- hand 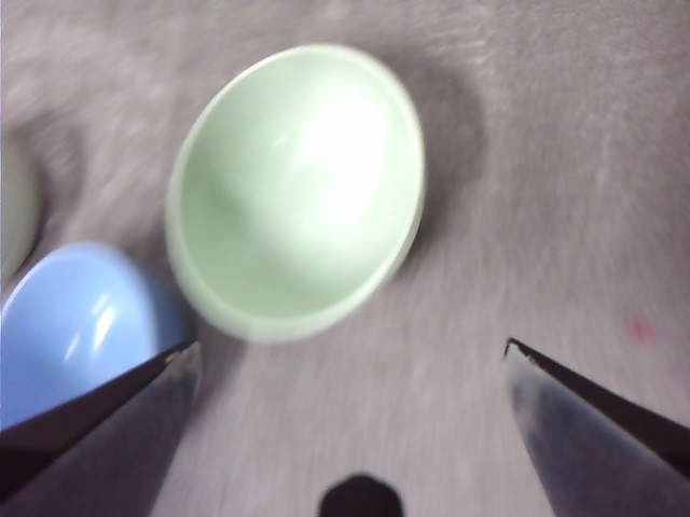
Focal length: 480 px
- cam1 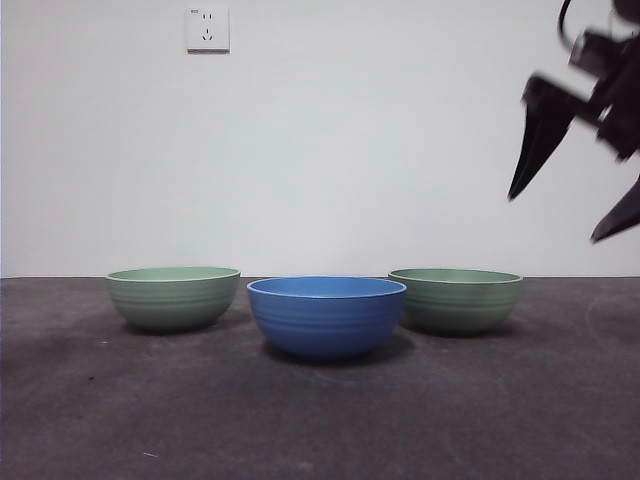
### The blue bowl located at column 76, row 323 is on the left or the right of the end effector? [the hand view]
It's left for the blue bowl located at column 76, row 323.

